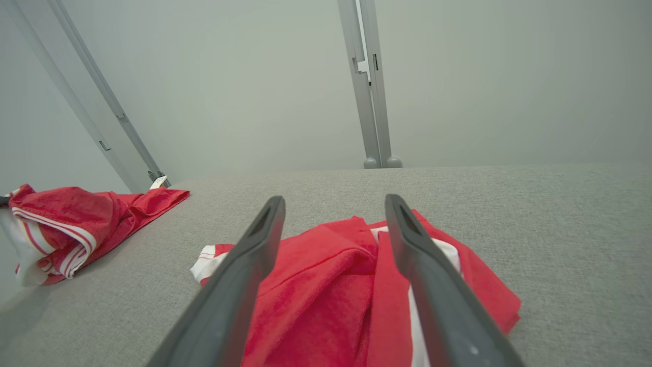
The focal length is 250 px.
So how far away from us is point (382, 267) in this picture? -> Roughly 14.7 cm
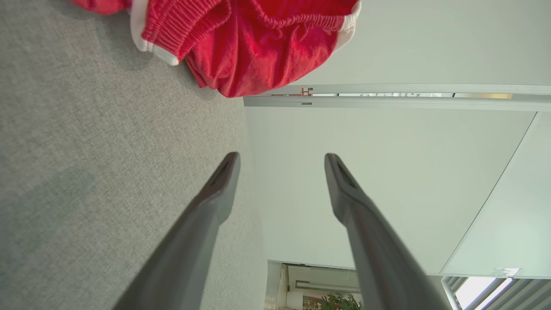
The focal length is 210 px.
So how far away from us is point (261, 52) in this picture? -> Roughly 19.4 cm
